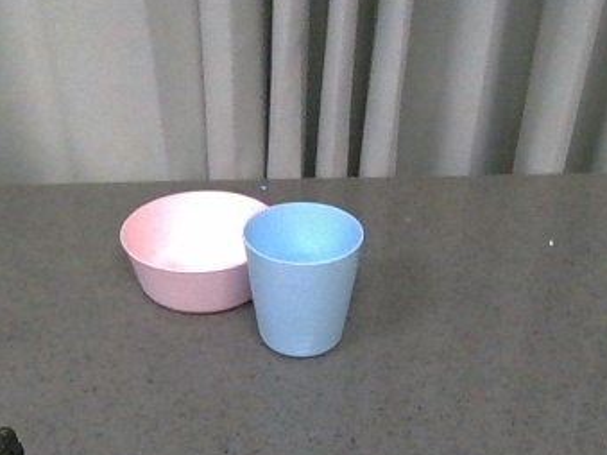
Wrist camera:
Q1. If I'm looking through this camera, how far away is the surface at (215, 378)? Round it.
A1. about 45 cm

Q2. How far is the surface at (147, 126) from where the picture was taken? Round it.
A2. about 69 cm

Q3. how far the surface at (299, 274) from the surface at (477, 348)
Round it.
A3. about 14 cm

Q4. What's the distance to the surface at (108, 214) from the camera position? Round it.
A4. about 65 cm

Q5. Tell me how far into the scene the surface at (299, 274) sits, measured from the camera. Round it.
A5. about 43 cm

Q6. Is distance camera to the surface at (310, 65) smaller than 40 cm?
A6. no

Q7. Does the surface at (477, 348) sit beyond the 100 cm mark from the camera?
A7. no

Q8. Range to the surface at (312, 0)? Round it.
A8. about 64 cm

